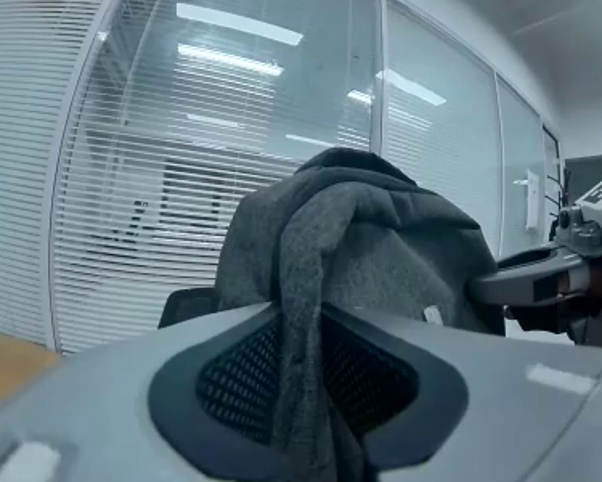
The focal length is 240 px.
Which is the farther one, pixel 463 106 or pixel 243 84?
pixel 463 106

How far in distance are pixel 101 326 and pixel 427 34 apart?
1853 mm

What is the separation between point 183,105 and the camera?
0.59 meters

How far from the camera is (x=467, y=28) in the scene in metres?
1.03

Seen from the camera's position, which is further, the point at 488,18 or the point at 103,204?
the point at 488,18

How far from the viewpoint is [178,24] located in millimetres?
518

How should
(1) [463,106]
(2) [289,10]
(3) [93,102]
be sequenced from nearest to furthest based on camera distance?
1. (3) [93,102]
2. (2) [289,10]
3. (1) [463,106]

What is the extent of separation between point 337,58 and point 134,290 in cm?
104.3

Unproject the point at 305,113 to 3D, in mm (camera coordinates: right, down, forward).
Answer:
(18, -424, 732)

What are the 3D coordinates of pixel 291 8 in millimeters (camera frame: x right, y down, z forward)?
(-31, -845, 637)

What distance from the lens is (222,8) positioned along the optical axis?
1.816 ft

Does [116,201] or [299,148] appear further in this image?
[299,148]

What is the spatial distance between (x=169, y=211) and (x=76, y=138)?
13.57 inches

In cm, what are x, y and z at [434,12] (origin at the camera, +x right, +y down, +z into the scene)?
(79.2, -125.4, 89.2)

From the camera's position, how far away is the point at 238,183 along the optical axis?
0.69 metres

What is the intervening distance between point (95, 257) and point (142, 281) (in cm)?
14.9

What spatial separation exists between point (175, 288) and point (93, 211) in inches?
12.53

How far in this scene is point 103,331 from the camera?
594 millimetres

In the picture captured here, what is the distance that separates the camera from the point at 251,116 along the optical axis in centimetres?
66.9

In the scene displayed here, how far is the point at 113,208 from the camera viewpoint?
0.56 metres

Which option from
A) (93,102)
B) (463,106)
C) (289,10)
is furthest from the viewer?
(463,106)

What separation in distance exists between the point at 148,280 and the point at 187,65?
0.65 metres

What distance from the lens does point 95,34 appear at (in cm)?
41.0
